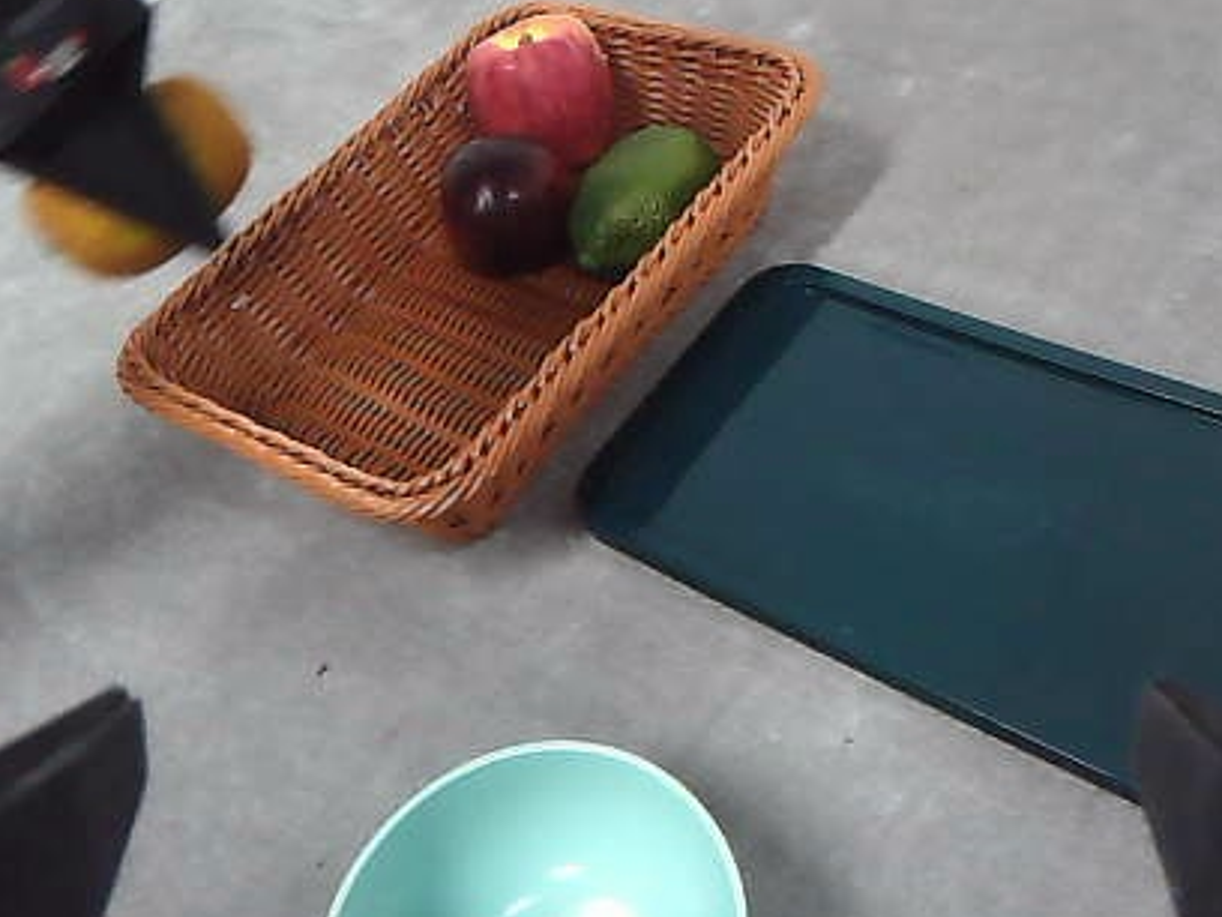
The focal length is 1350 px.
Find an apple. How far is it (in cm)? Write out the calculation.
Location: (546, 88)
Opposite edges: (468, 92), (615, 92)
Apparent size = 615 - 468 = 147 px
Physical size ≈ 6.8 cm
Distance = focal length * physical size / apparent size = 1350 * 6.8 / 147 = 62.4 cm
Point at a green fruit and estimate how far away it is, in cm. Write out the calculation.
Location: (639, 196)
Opposite edges: (575, 262), (688, 130)
Apparent size = sqrt((688 - 575)^2 + (262 - 130)^2) = 174 px
Physical size ≈ 7.5 cm
Distance = focal length * physical size / apparent size = 1350 * 7.5 / 174 = 58.2 cm
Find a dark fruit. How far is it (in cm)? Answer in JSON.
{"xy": [510, 202], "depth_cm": 58.0}
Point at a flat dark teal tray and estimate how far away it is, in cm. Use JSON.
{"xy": [998, 522], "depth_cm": 48.8}
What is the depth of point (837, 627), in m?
0.472
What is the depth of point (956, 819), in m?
0.423
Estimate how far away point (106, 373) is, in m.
0.649
